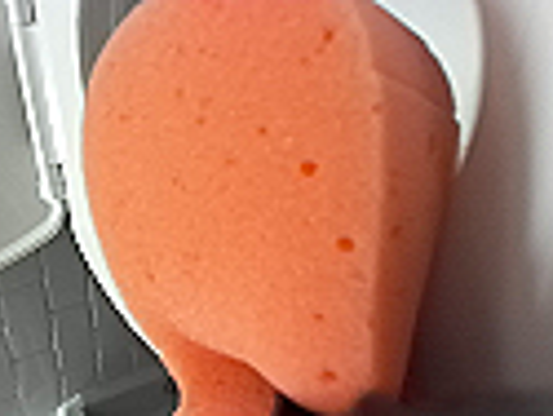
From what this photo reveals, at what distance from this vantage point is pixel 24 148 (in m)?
0.371

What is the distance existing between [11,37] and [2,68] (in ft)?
0.099

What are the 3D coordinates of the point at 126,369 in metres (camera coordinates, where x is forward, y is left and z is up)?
(0.890, 0.358, -0.384)

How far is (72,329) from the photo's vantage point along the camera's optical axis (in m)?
0.762

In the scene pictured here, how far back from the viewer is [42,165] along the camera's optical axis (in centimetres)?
37.0

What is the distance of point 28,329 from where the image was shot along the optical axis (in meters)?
0.698

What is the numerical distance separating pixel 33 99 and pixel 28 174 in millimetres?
77

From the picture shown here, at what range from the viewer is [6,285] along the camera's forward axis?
2.123 ft

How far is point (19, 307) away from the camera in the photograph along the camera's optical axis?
2.210 feet

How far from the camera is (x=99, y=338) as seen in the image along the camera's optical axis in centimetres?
81.5

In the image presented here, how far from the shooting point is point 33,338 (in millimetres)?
709

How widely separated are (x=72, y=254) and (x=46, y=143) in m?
0.418

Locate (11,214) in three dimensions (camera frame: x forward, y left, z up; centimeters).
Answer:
(37.5, 27.1, -0.7)

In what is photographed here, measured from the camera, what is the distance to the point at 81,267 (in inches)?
28.96

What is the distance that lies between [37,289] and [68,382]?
0.806ft

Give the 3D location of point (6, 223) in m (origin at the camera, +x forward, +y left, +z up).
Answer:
(0.373, 0.275, -0.016)
